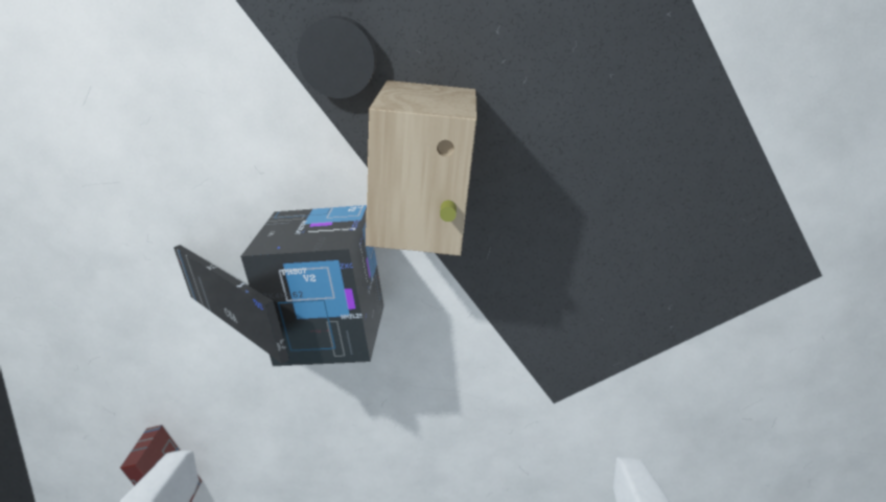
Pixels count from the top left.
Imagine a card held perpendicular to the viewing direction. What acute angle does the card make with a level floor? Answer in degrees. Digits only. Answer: 28
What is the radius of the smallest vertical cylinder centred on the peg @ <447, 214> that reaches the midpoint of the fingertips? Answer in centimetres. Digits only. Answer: 3.9
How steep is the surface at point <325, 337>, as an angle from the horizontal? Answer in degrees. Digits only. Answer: 0
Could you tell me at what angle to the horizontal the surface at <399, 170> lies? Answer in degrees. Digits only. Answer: 0
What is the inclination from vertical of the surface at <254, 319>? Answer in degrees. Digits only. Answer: 48
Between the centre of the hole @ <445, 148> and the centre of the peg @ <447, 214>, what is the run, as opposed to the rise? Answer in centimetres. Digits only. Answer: 3.3
